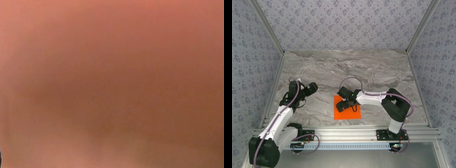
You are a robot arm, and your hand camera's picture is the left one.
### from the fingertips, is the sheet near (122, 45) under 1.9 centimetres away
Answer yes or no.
No

